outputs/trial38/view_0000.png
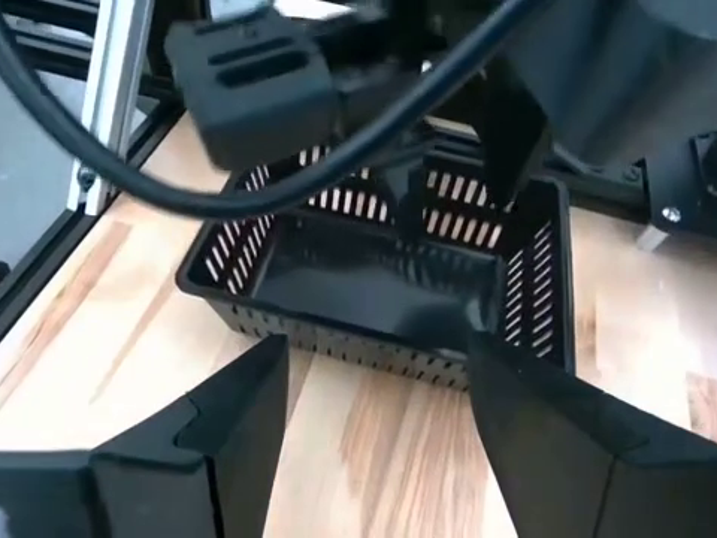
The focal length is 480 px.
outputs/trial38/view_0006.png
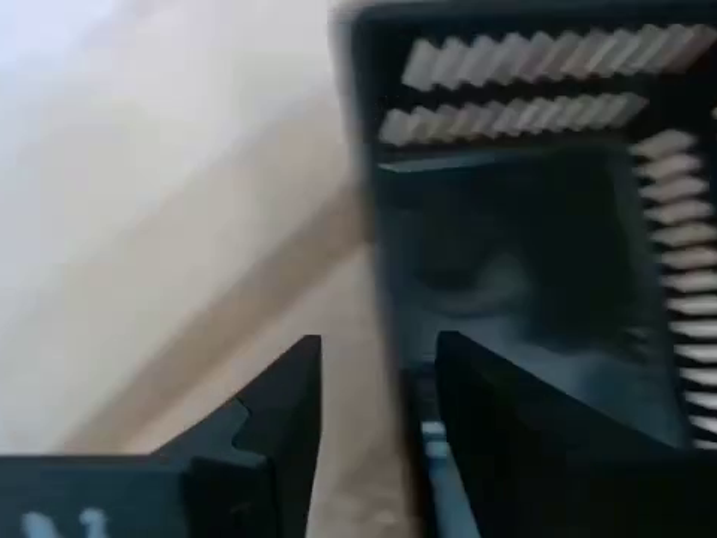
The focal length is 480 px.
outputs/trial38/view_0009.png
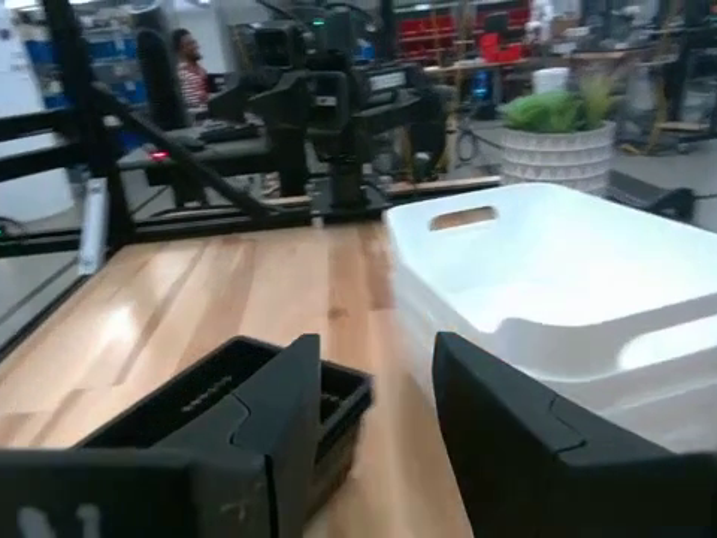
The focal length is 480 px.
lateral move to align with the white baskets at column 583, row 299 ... right by 18.5cm
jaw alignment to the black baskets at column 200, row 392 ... left by 9.6cm, down by 13.0cm
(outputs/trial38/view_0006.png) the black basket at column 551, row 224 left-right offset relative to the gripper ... right by 6.3cm
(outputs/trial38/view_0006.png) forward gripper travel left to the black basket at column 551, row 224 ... 5.9cm
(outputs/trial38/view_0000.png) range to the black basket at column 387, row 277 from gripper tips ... 16.4cm
